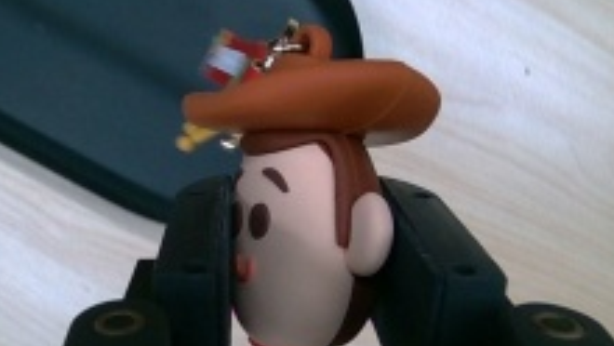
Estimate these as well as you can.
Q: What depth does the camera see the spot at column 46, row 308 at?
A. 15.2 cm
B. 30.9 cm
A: B
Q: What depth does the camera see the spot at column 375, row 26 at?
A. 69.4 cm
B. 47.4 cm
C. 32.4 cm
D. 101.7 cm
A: C
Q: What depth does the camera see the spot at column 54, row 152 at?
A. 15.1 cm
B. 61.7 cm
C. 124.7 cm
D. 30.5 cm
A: D
